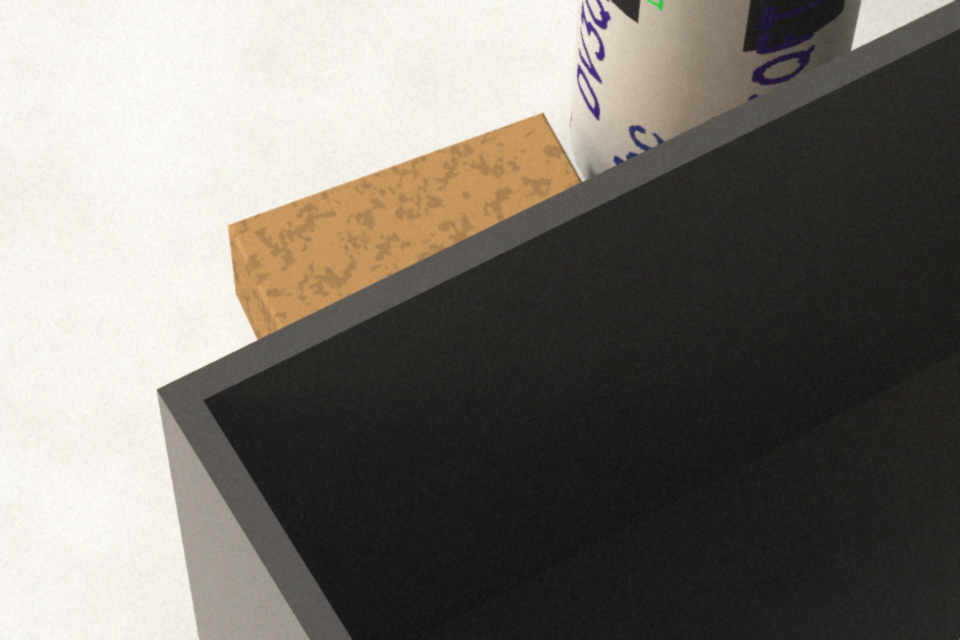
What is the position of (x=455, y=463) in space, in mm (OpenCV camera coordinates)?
(-4, 24, 457)

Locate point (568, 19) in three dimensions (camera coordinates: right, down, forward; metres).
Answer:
(0.019, -0.063, 0.585)

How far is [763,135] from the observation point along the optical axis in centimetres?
42.6

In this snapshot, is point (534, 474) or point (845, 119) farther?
point (534, 474)

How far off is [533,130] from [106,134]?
92 millimetres

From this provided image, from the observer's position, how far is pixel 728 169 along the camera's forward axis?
428mm

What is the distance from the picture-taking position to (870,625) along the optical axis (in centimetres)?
50.8

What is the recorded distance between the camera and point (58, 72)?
57.5 centimetres

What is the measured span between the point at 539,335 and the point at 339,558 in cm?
5.5

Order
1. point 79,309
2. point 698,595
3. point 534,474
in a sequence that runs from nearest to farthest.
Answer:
1. point 534,474
2. point 698,595
3. point 79,309

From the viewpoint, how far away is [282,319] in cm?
51.4

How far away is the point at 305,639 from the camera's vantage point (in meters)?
0.380

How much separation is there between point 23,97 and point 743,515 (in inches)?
6.84

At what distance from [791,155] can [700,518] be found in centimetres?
10.5

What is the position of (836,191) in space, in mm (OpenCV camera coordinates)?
(58, -21, 455)

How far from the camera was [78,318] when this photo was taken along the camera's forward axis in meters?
0.544

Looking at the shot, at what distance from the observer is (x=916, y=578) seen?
513 mm

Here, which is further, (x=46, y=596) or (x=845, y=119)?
(x=46, y=596)

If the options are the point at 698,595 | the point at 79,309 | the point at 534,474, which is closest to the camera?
the point at 534,474

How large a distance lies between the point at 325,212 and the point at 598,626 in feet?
0.308

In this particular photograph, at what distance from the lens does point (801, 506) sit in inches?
20.51

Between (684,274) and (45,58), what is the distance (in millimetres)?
185
